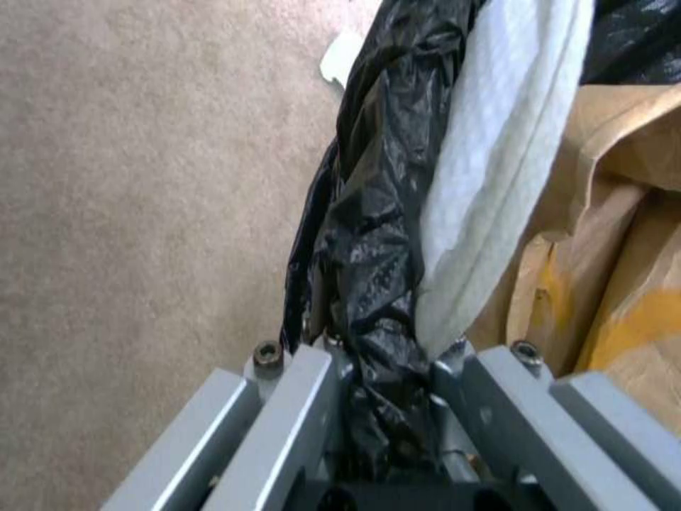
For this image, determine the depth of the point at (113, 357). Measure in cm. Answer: 33.2 cm
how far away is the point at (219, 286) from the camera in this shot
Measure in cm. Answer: 39.7 cm
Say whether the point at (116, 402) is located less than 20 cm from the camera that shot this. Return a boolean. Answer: false
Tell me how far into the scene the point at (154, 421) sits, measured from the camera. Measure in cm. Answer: 33.1 cm
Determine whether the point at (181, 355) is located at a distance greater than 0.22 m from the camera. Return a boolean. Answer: true
